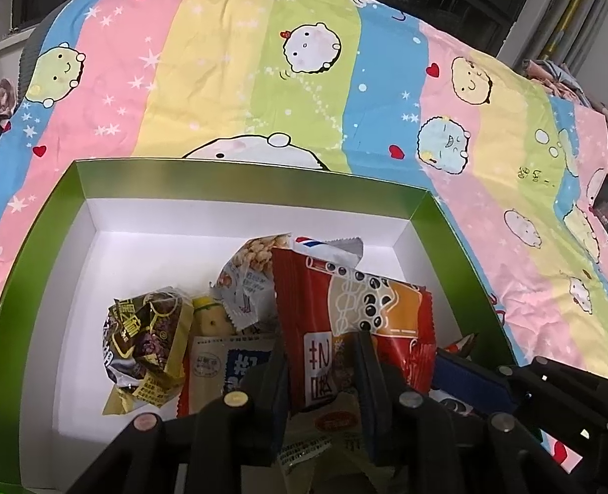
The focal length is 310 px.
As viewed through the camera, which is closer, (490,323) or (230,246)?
(490,323)

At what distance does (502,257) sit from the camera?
307mm

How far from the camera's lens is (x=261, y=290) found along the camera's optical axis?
0.14 metres

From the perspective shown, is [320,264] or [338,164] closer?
[320,264]

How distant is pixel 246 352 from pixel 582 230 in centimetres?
74.4

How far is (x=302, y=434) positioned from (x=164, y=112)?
337 mm

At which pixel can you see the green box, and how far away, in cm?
(249, 179), 19.9 cm

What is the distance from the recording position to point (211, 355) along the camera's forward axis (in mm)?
143

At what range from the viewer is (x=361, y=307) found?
0.12 metres

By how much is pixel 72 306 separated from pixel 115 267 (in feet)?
0.15

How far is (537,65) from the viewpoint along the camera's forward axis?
1.823ft

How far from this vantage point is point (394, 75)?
0.37 meters

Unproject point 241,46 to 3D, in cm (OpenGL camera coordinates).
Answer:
(-7.9, 24.0, -30.2)

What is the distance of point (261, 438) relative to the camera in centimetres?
6.7

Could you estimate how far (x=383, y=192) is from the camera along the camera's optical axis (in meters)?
0.22

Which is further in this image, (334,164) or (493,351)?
(334,164)

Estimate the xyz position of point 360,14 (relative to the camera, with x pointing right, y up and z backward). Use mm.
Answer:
(72, 339, -340)

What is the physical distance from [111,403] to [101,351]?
0.05 meters
